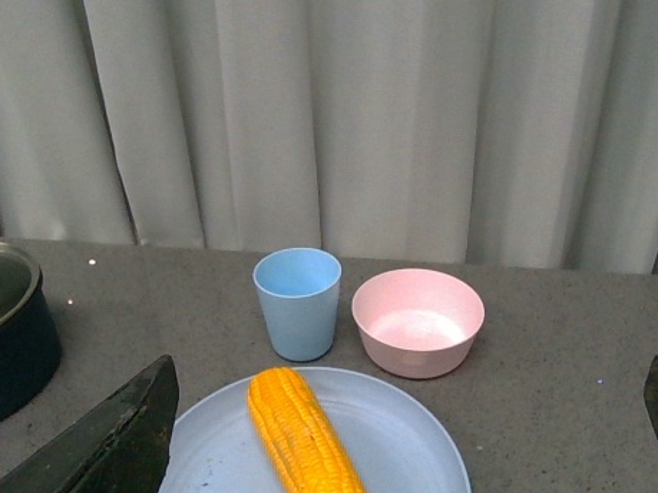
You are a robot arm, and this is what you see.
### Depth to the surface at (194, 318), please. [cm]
Roughly 58.8 cm.

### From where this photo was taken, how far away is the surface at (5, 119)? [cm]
Estimated at 66.2 cm.

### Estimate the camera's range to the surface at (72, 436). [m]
It's 0.078 m away.

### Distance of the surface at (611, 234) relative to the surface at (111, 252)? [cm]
My estimate is 59.6 cm.

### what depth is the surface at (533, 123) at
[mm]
About 580 mm from the camera.

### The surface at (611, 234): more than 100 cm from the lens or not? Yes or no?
No.

